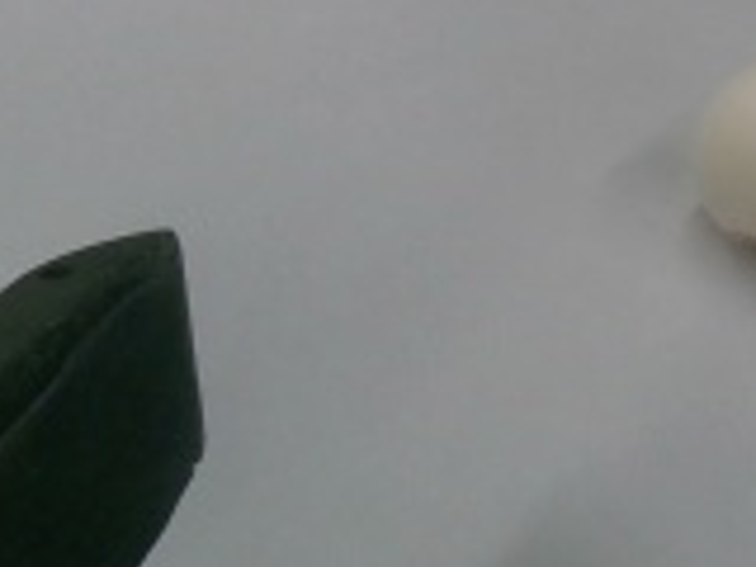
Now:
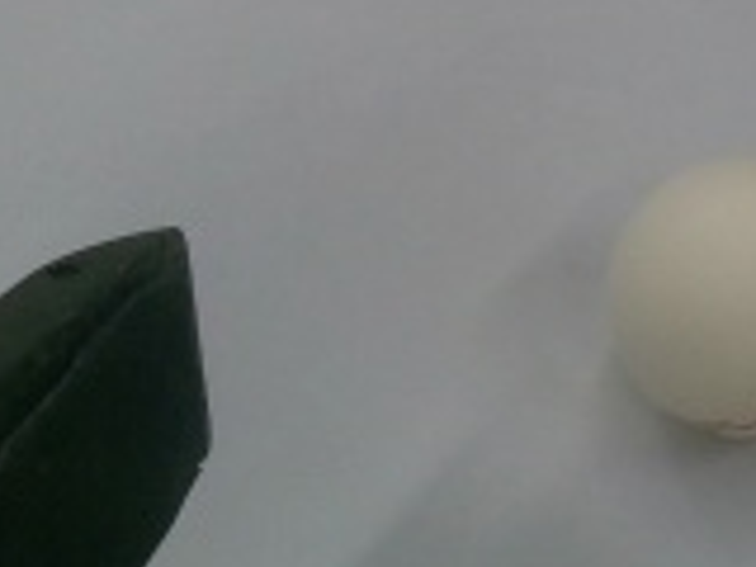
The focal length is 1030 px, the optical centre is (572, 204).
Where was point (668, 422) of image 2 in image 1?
[737, 258]
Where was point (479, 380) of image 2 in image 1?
[598, 228]
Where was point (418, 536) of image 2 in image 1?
[564, 316]
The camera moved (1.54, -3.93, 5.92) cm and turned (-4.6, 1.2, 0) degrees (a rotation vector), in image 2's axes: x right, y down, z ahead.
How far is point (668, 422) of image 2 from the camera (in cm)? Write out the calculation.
Match in image 1: (737, 258)
Lens distortion: small
With the camera's turn undone = (737, 258) rotated by (4.6, -1.2, 0) degrees = (715, 175)
Parallax in y = 175 - 422 = -247 px
Pixels from centre = 175 - 204 = -29 px
Depth = (focal length · move down - pixels from centre · move ahead) / parallax = (1030 · (-3.93) - (-29) · 5.92) / (-247) = (-4047.9 - (-171.68)) / (-247) = -3876.22 / (-247) = 15.7 cm
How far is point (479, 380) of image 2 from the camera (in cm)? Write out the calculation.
Match in image 1: (598, 228)
Lens distortion: small
With the camera's turn undone = (598, 228) rotated by (4.6, -1.2, 0) degrees = (576, 145)
Parallax in y = 145 - 380 = -235 px
Pixels from centre = 145 - 204 = -59 px
Depth = (focal length · move down - pixels from centre · move ahead) / parallax = (1030 · (-3.93) - (-59) · 5.92) / (-235) = (-4047.9 - (-349.28)) / (-235) = -3698.62 / (-235) = 15.7 cm
